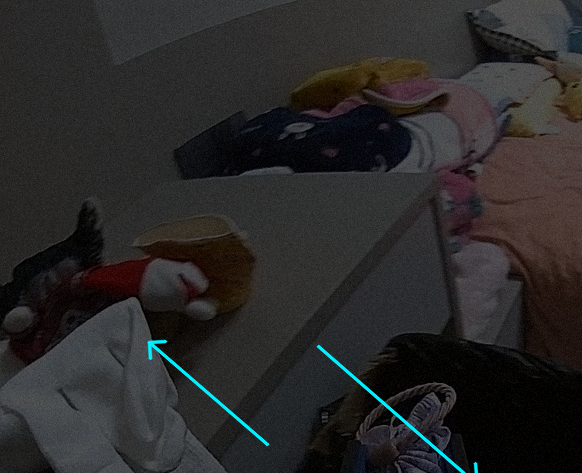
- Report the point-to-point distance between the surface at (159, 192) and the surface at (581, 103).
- 118.0 cm
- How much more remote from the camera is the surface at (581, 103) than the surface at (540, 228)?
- 39.3 cm
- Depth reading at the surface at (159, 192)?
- 74.0 cm
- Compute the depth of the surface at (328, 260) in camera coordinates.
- 38.2 cm
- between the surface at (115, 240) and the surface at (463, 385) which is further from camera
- the surface at (115, 240)
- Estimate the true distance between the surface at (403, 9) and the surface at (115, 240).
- 109.3 cm
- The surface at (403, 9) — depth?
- 128.9 cm
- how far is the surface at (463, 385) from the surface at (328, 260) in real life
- 14.4 cm
